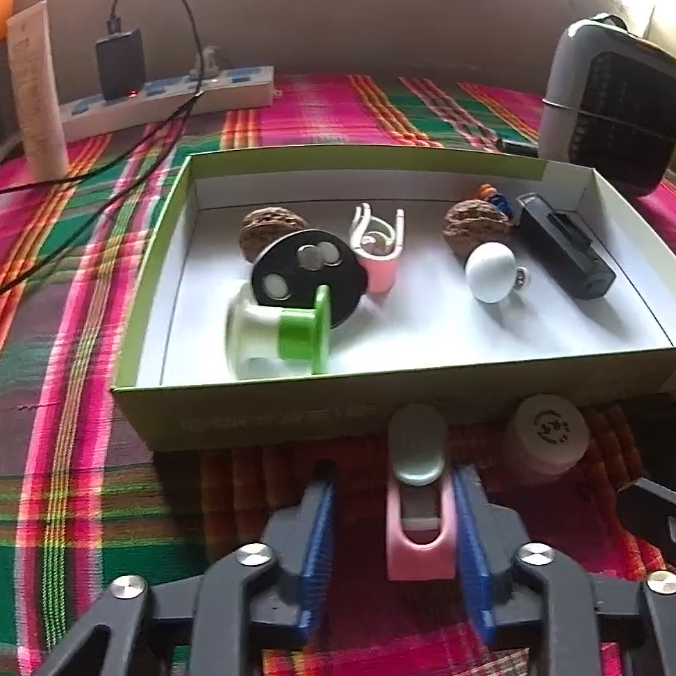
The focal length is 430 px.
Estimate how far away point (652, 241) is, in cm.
19.5
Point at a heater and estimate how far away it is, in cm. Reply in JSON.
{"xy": [613, 101], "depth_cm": 22.9}
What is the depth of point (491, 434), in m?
0.14
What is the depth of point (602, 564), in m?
0.12
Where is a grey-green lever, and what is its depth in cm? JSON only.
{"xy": [419, 450], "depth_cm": 11.8}
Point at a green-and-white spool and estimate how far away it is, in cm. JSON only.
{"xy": [283, 337], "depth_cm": 13.0}
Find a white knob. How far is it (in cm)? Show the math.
Pixel: (491, 271)
Endpoints: (478, 246), (505, 299)
Size in the image = √((505 − 478)² + (299 − 246)²) = 59 px
True size ≈ 2.5 cm
Distance from the camera = focal length × true size ÷ size in the image = 430 × 2.5 ÷ 59 = 18.2 cm
